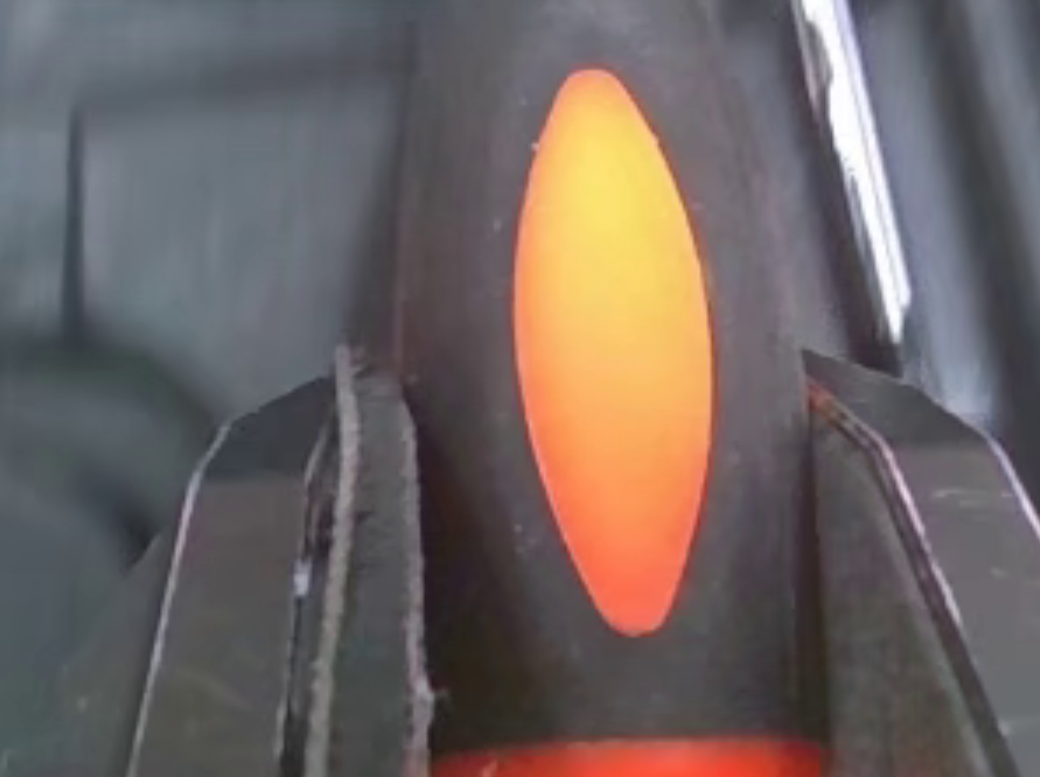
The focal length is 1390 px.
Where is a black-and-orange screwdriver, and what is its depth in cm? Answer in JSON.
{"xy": [597, 351], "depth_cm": 7.7}
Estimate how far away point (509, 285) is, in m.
0.079
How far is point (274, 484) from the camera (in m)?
0.073
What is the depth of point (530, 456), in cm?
7.5
